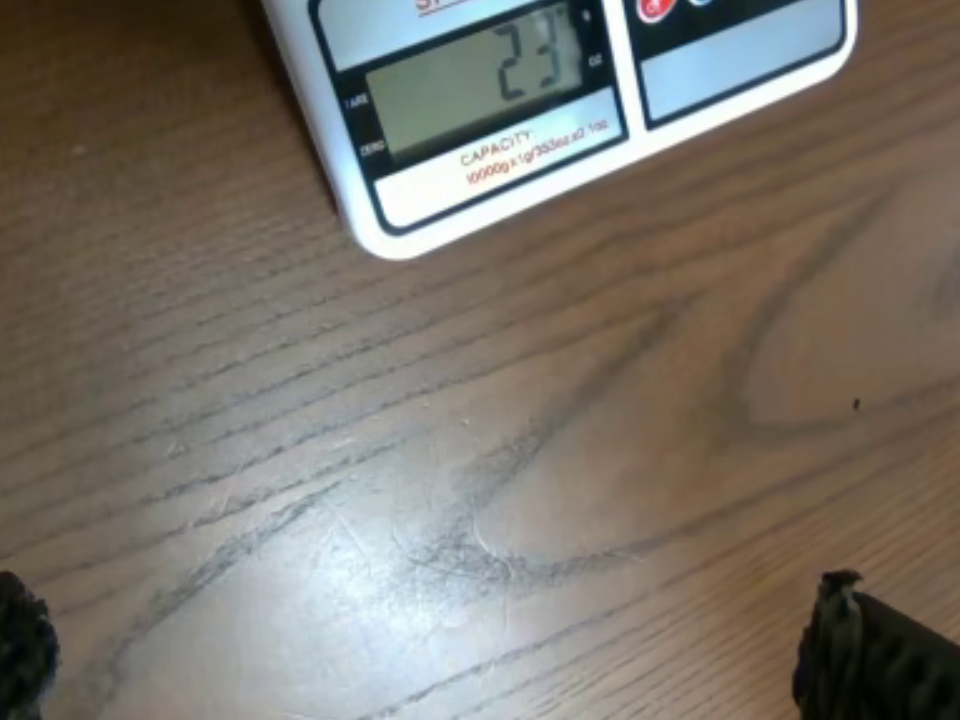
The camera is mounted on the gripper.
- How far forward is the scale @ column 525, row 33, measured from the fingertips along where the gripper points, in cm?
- 12.6 cm
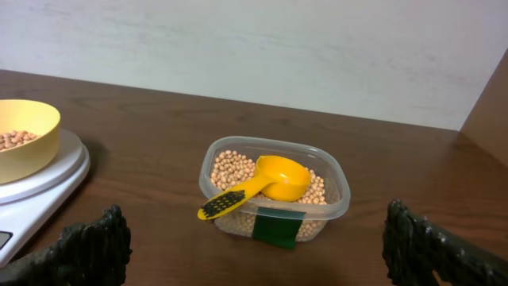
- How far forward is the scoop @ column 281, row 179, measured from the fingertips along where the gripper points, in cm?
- 16.9 cm
